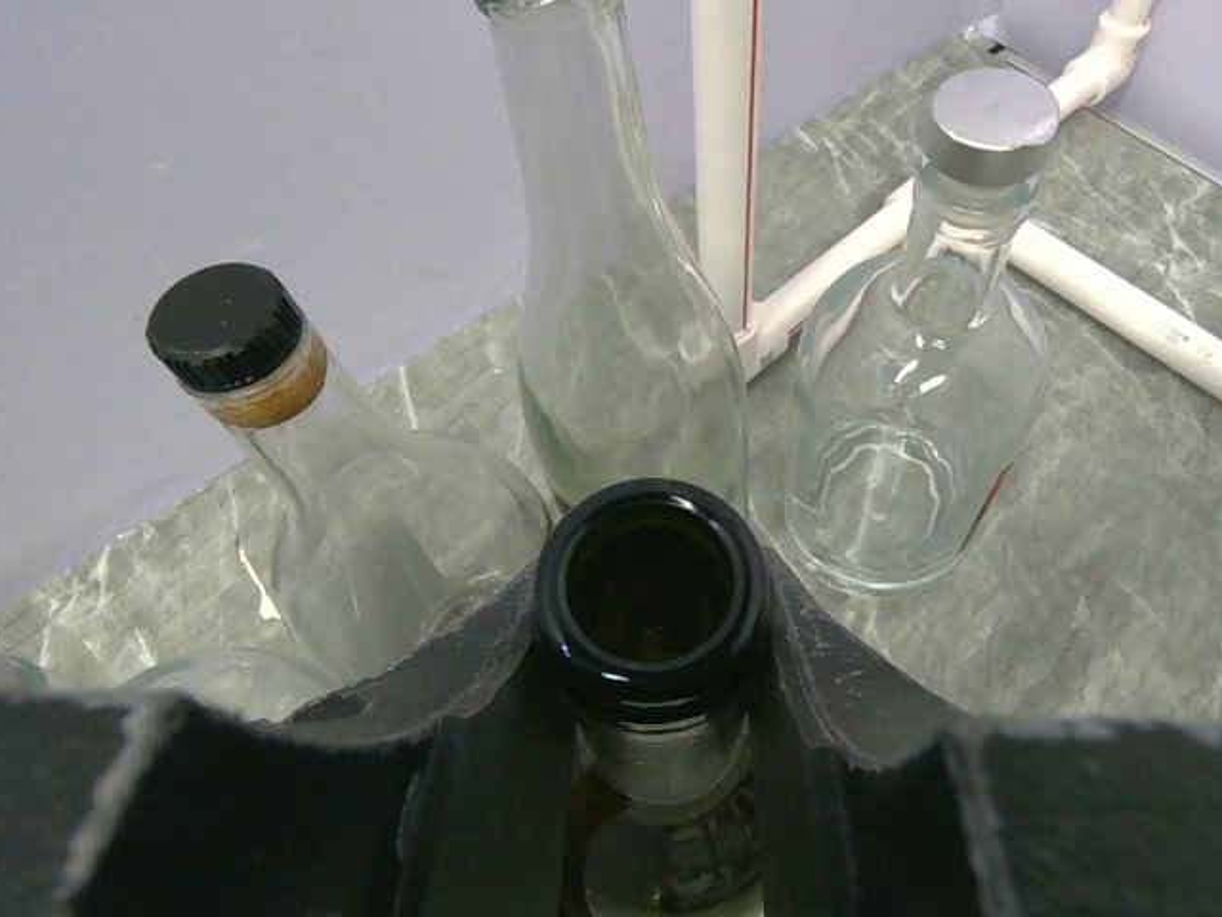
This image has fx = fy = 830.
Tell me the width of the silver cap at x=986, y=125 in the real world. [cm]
approximately 3.3 centimetres
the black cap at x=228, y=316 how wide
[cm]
approximately 2.7 centimetres
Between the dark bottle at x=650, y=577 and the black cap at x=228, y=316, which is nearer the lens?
the dark bottle
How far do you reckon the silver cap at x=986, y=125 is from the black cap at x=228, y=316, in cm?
approximately 18.3 centimetres
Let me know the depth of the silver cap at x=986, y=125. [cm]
approximately 20.8 centimetres
